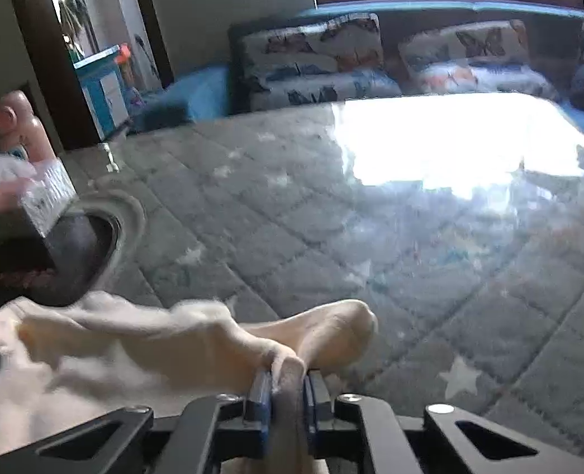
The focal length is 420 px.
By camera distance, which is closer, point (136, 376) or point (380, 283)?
point (136, 376)

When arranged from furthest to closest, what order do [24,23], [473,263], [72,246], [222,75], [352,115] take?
[24,23] → [222,75] → [352,115] → [72,246] → [473,263]

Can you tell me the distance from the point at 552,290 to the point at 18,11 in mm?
2737

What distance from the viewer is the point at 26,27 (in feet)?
6.050

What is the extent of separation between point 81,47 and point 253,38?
99.84 inches

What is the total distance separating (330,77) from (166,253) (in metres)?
1.470

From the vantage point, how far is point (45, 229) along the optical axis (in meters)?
0.422

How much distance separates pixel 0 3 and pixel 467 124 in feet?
8.739

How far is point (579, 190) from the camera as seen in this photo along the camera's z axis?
0.976 ft

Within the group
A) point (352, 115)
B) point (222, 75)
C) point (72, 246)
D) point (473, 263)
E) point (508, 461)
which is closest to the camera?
point (508, 461)

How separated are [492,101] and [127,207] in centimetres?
47.5

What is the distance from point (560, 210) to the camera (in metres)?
0.280

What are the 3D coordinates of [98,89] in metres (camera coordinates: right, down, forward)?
(-1.529, -1.215, 2.923)

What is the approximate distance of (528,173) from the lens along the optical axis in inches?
13.01

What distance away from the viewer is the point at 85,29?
10.730 feet

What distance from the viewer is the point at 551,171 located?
0.329 metres

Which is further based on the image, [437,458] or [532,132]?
[532,132]

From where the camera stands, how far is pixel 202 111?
4.543ft

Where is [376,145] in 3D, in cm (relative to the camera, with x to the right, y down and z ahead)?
(8.8, -9.7, 42.2)

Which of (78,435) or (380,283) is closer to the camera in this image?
(78,435)

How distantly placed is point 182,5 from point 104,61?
1.600 metres

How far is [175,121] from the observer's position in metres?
1.291

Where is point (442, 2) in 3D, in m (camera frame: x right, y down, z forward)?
(0.709, -1.132, 1.652)
